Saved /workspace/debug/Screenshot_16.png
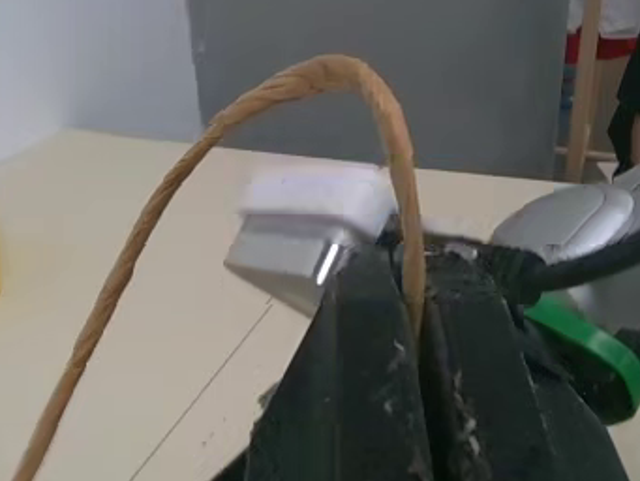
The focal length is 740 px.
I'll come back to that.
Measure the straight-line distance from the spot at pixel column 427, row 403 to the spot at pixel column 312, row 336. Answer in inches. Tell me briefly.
The distance is about 0.5 in.
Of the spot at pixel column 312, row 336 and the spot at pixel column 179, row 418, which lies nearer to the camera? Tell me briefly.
The spot at pixel column 312, row 336 sits closer.
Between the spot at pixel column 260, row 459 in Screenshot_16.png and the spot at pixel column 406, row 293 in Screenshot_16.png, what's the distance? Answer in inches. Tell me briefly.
~0.9 in
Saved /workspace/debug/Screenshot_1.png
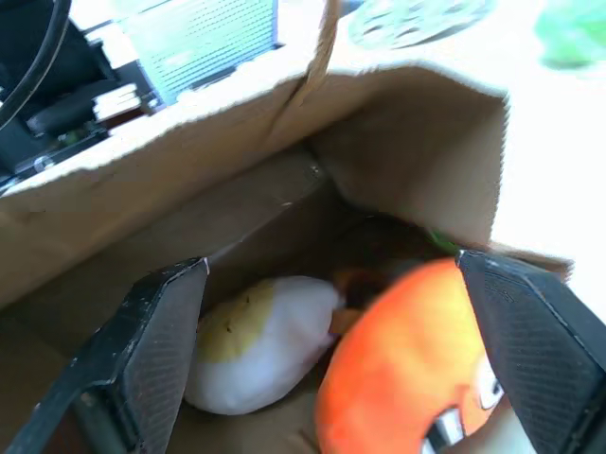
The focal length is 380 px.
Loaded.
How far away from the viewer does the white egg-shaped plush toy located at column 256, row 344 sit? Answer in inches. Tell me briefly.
Roughly 7.0 in.
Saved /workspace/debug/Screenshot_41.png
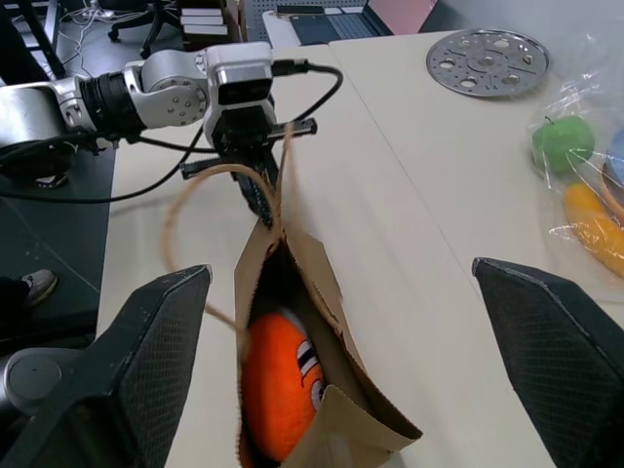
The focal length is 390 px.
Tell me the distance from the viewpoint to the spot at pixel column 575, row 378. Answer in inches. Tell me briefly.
It's roughly 2.5 in from the lens.
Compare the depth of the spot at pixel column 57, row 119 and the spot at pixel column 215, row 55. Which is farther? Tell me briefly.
I think the spot at pixel column 57, row 119.
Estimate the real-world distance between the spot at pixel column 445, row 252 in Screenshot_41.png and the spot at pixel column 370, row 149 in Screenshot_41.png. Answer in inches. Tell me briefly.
About 7.5 in, straight-line.
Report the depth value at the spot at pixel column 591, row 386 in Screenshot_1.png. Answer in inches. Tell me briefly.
Around 2.3 in.
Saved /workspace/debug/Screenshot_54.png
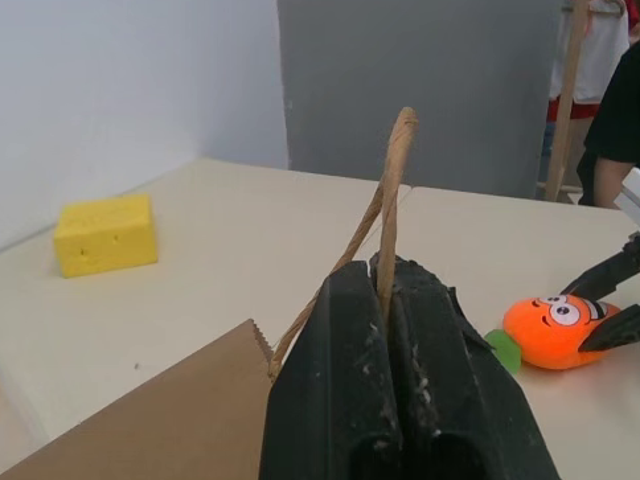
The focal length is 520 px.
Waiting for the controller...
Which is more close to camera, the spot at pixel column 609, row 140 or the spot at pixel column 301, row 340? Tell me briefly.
The spot at pixel column 301, row 340 is nearer the lens.
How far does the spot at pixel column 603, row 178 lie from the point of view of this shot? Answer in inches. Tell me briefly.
The depth is 36.6 in.
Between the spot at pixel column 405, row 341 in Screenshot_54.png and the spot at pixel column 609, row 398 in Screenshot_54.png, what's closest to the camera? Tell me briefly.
Looks like the spot at pixel column 405, row 341 in Screenshot_54.png.
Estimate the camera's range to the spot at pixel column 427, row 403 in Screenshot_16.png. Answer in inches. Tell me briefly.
It's about 2.6 in away.
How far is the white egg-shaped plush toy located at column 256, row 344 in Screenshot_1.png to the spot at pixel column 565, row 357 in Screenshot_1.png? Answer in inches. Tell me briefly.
5.4 in
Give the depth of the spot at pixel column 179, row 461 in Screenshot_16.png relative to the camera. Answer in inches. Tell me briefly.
Somewhere near 15.9 in.
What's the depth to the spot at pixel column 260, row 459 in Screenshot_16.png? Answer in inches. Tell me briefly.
The spot at pixel column 260, row 459 in Screenshot_16.png sits about 2.5 in away.
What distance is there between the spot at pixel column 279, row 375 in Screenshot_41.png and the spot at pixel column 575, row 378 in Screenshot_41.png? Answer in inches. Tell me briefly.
About 8.7 in, straight-line.
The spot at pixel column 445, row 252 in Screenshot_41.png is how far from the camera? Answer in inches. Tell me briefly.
Maybe 17.9 in.
